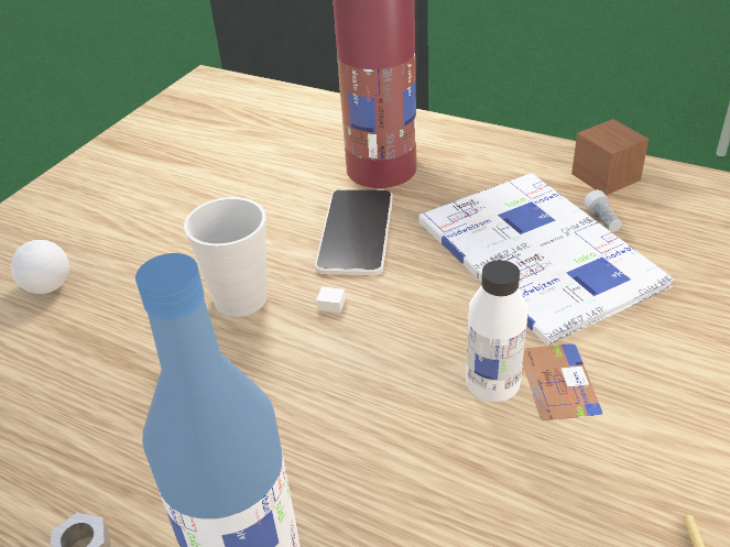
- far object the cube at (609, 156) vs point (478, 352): The cube at (609, 156)
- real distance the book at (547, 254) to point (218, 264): 0.341 m
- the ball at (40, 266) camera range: 0.811 m
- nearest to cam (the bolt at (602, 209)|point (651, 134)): The bolt at (602, 209)
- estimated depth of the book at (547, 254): 0.838 m
